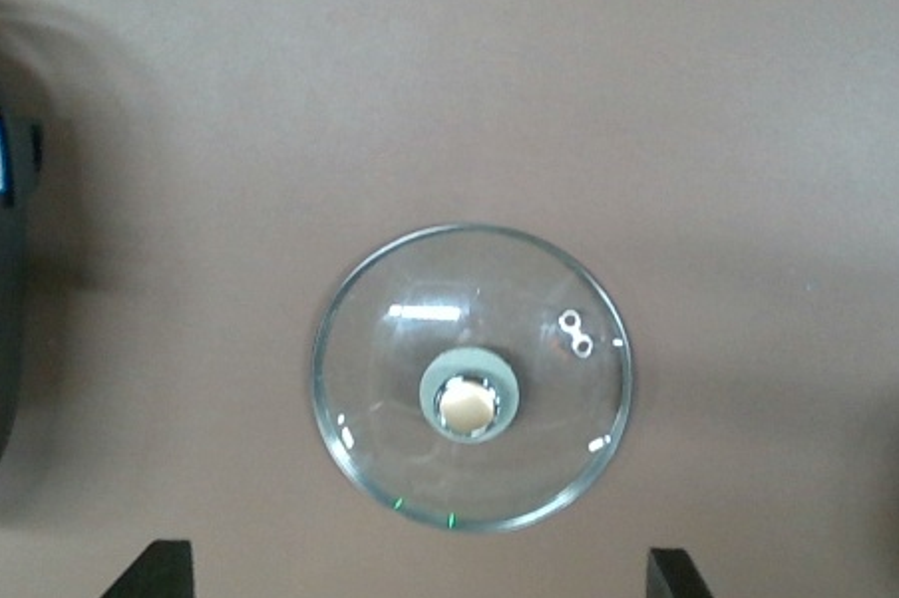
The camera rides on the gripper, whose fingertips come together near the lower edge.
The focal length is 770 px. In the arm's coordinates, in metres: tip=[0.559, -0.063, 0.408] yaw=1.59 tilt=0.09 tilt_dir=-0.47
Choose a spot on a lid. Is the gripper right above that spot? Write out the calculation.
Lid: pixel (474, 354)
Where the gripper would land: (480, 288)
Offset right in the picture ≈ -0.005 m
Offset up in the picture ≈ -0.045 m
Picture right, in the arm's axes = (cos(yaw), sin(yaw)) = (cos(1.59), sin(1.59)) = (-0.019, 1.000)
Picture up, in the arm's axes = (-sin(yaw), cos(yaw)) = (-1.000, -0.019)
Move = offset right × picture right + offset up × picture up = -0.005 × (-0.019, 1.000) + (-0.045) × (-1.000, -0.019) = (0.045, -0.004) m
Target = tip + move = (0.559, -0.063) + (0.045, -0.004) = (0.604, -0.067) m
Distance to move = √(0.045² + (-0.004)²) = 0.045 m
Lined up (within 0.02 m)? 0.045 ≥ 0.02, so no
